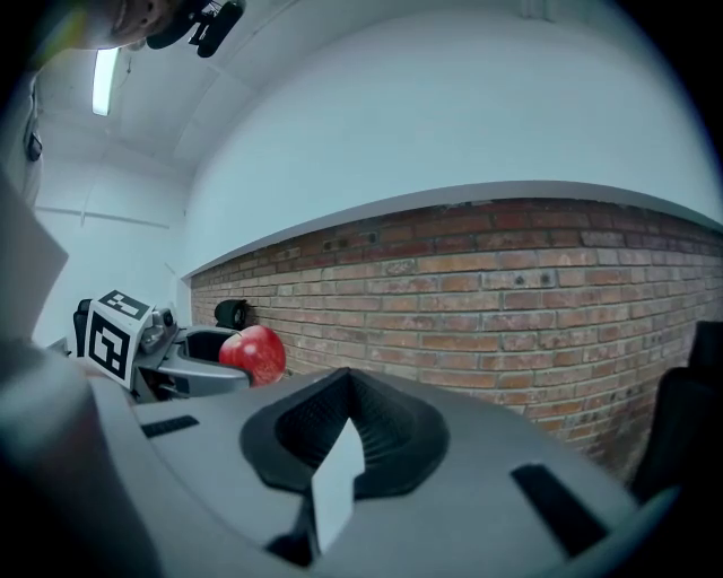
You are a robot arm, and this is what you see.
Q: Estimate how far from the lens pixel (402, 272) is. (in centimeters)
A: 52.0
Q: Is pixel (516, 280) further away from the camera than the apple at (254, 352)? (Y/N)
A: Y
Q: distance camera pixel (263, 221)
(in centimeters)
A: 61.6
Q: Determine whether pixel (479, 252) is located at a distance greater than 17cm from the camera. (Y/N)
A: Y
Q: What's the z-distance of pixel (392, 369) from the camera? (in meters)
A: 0.527
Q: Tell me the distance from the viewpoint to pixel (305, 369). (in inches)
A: 27.5
